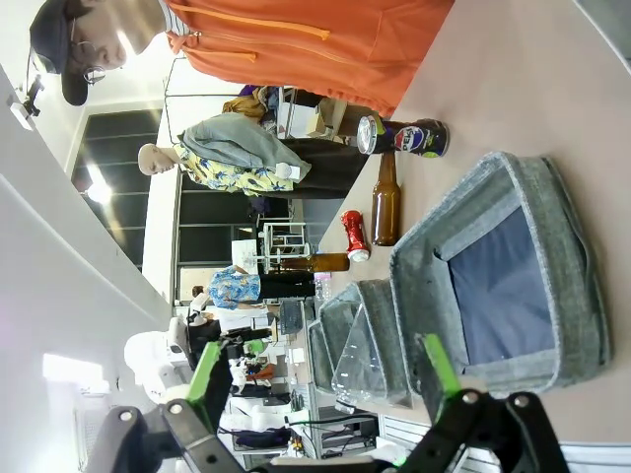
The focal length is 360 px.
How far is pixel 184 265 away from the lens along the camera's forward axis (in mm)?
5463

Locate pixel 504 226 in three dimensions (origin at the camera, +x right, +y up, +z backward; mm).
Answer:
(223, 23, -382)

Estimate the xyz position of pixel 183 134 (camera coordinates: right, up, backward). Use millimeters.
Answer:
(-656, 545, -1610)

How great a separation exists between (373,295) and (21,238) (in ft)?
8.88

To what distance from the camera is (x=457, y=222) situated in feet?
1.42

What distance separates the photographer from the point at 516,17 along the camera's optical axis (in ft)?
1.03

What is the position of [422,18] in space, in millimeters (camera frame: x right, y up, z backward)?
(176, 379, -491)

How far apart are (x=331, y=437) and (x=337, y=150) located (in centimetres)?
196.9

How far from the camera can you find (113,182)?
185.51 inches

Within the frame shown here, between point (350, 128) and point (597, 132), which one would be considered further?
point (350, 128)

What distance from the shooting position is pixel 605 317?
0.785 feet

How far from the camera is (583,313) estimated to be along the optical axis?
0.760 ft

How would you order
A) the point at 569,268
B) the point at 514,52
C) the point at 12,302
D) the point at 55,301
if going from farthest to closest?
the point at 55,301 → the point at 12,302 → the point at 514,52 → the point at 569,268

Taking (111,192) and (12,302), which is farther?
(111,192)

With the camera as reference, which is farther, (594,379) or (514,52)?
(514,52)

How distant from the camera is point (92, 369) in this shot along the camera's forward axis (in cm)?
276.3

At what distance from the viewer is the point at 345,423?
2290mm

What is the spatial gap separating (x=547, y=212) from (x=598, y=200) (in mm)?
65

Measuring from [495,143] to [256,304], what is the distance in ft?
15.04

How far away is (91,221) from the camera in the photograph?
3.17m

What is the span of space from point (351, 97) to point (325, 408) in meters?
2.35

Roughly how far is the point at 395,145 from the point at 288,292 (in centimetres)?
449.8

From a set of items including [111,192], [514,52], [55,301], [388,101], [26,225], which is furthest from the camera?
[111,192]
